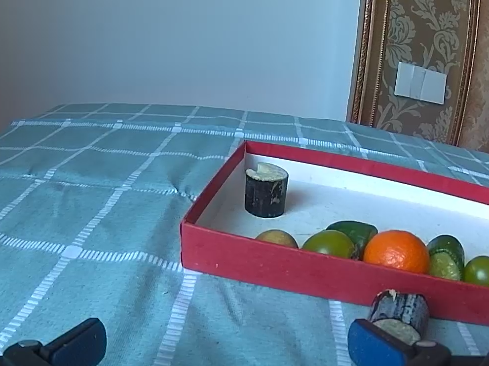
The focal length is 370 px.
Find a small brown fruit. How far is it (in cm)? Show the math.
Pixel: (277, 238)
Endpoints: (260, 233), (295, 241)
Size in pixels = sqrt((295 - 260)^2 + (241 - 233)^2) = 36 px
Physical size: about 2.2 cm
Depth = focal length * physical size / size in pixels = 370 * 2.2 / 36 = 22.6 cm
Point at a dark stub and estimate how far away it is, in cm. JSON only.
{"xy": [400, 312], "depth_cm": 16.2}
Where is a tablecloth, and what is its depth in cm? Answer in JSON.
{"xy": [51, 236], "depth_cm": 25.6}
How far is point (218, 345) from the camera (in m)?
0.18
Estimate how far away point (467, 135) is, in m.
0.98
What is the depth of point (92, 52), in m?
0.75
